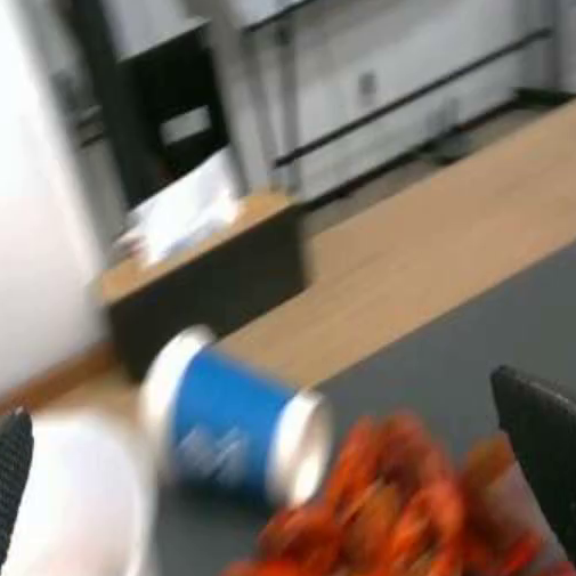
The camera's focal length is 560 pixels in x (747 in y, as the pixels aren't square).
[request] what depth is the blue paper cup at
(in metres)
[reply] 0.375 meters
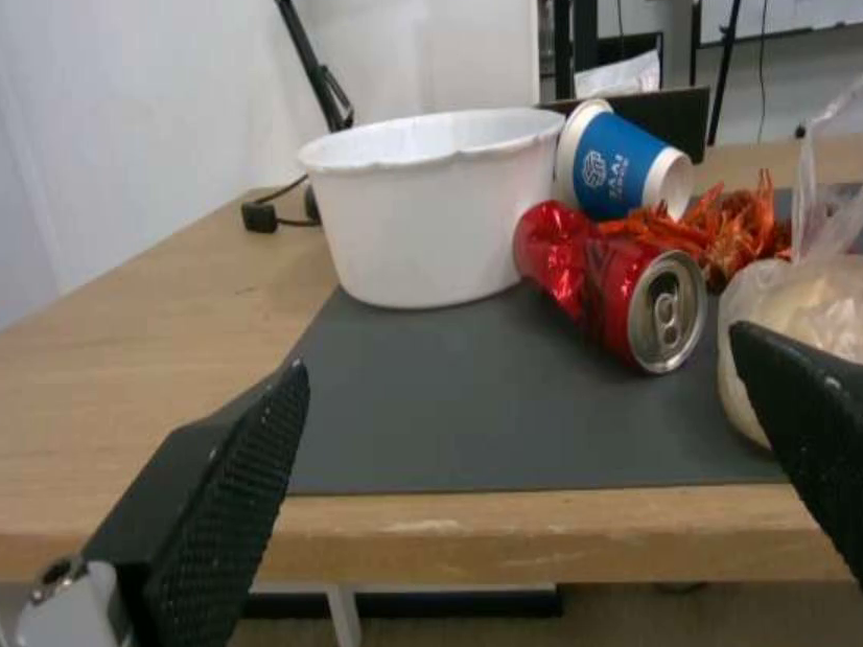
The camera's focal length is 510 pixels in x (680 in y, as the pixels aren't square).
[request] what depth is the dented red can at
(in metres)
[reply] 0.268 meters
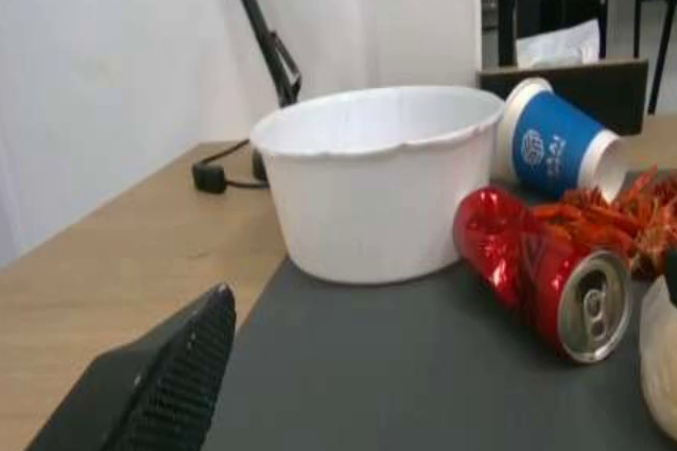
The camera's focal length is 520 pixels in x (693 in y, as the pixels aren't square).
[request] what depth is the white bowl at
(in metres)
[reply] 0.371 meters
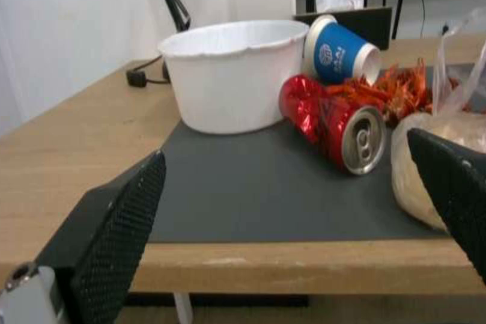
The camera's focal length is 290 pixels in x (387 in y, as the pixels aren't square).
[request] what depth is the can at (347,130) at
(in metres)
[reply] 0.277 meters
